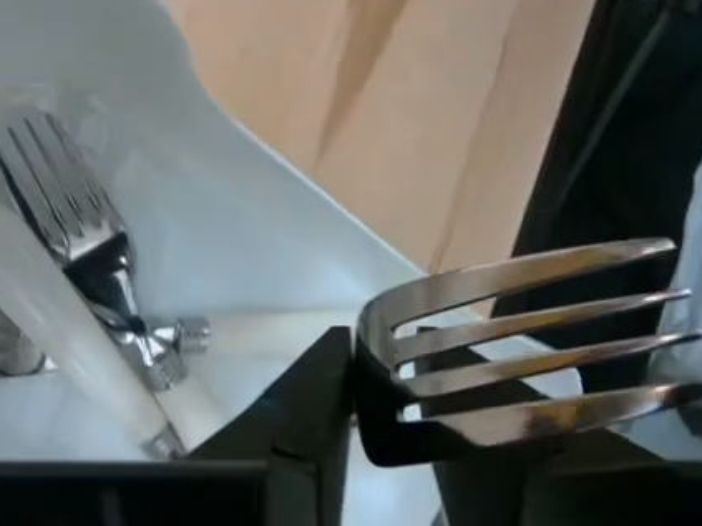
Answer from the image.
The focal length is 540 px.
**Please tell me the depth of pixel column 62, row 365 as seen from the camera.
A. 15 cm
B. 8 cm**
A

**Pixel column 342, row 90 is how far from the camera?
A. 13 cm
B. 9 cm
C. 29 cm
D. 20 cm**
D

**Which is farther from the spot the photo was taken from, pixel column 482, row 53 or pixel column 102, row 377?
A. pixel column 102, row 377
B. pixel column 482, row 53**
B

**Tell me the distance between pixel column 482, row 53 and pixel column 377, row 314.
A. 9 cm
B. 18 cm**
B

**Camera-to-pixel column 400, row 50 range?
A. 61 cm
B. 105 cm
C. 36 cm
D. 21 cm**
D

**Okay, pixel column 377, row 314 versus pixel column 4, row 347: which one's closer to the camera?
A. pixel column 377, row 314
B. pixel column 4, row 347**
A

**I'd like to know the distance between pixel column 62, row 365 and pixel column 4, row 347. [centimetres] A rough figure will do.**
2 cm.

**Measure how far pixel column 102, row 377 and pixel column 342, row 90 are from each other.
A. 13 cm
B. 7 cm**
A

